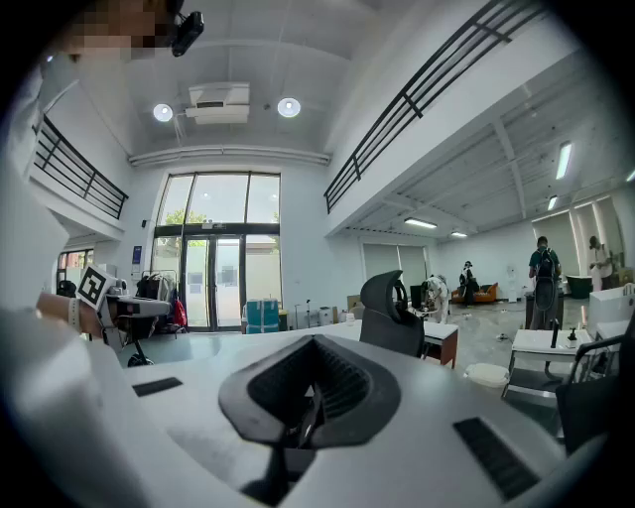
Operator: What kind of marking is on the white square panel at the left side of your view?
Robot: A black-and-white square marker pattern
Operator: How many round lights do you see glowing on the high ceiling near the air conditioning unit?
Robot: There are two round lights glowing there.
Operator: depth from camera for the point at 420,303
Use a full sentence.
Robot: The range from the camera to the point at 420,303 is 3.96 metres.
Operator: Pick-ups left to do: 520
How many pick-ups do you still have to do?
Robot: You still have 520 pick-ups to do.
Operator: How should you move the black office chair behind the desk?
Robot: Hold it firmly by its backrest and push it slowly so it doesn't tip or bump the desk.
